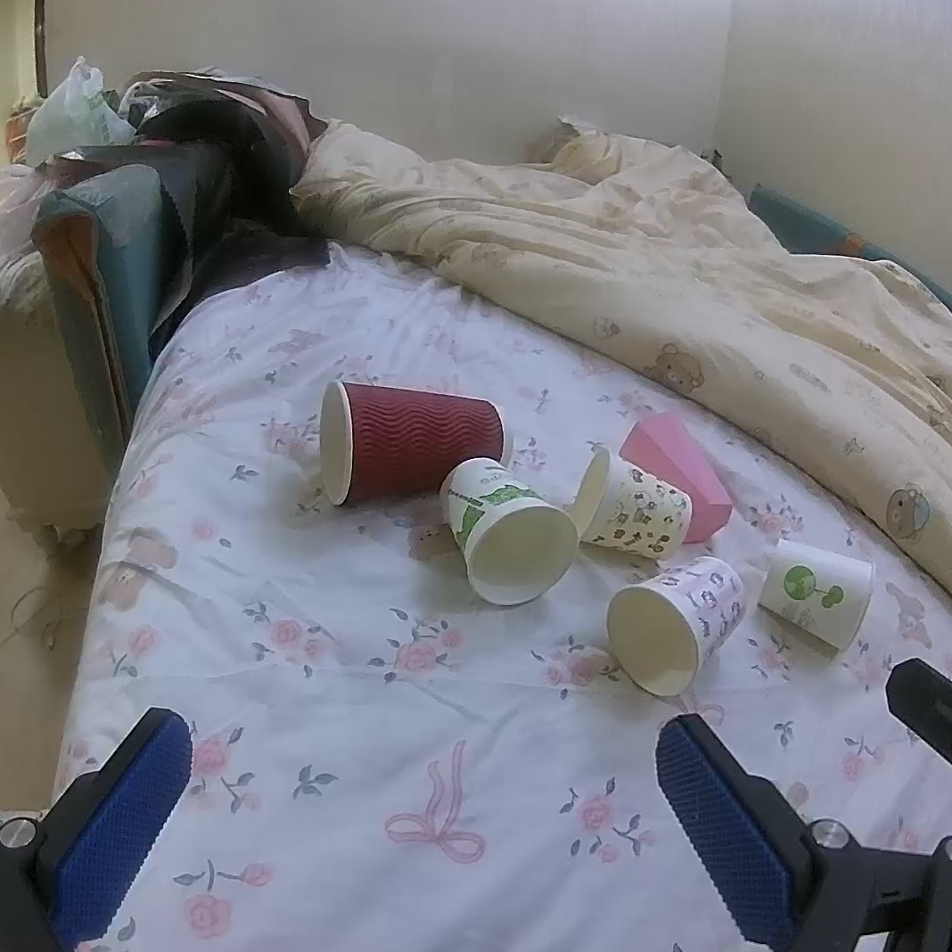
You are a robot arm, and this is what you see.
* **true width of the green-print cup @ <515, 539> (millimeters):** 62
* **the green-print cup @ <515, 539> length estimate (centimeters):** 9.1
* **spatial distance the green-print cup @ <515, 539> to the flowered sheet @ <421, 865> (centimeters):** 18.2
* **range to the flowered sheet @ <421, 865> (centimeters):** 22.3
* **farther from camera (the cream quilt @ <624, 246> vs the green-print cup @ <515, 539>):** cream quilt
